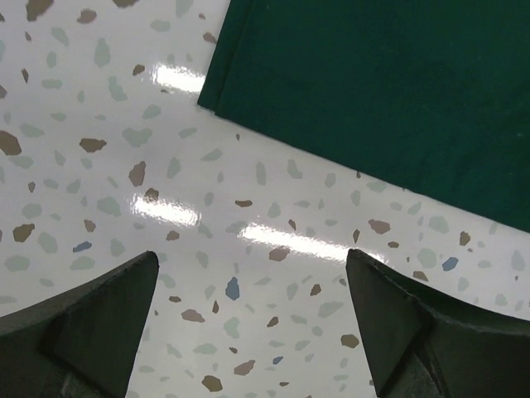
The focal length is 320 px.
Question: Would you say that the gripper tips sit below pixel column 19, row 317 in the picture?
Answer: No.

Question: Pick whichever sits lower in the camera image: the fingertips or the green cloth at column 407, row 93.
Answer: The fingertips.

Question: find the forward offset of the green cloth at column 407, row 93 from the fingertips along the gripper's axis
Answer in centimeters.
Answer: 15.4 cm.

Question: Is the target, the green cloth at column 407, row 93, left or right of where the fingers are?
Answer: Right.

